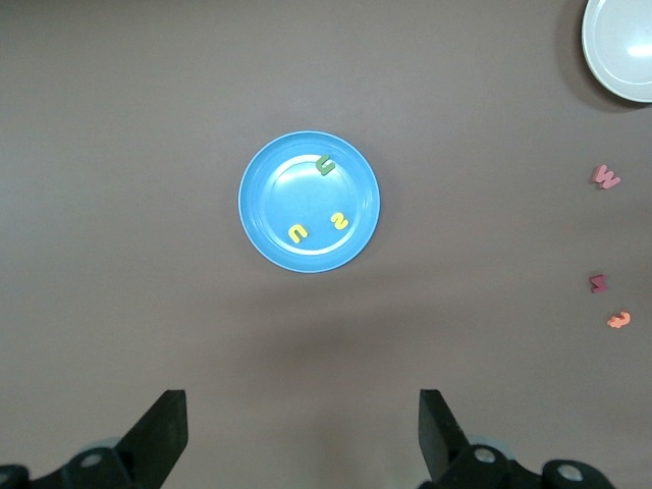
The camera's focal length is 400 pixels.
Q1. up or down, tool frame, gripper line to the blue plate at pixel <309, 198>, how far
Answer in a sentence.
A1. Nudge it 99 mm up.

Q2. How far must I push the gripper forward so the fingertips line up with the blue plate at pixel <309, 198>? Tell me briefly.
A2. Close to 414 mm.

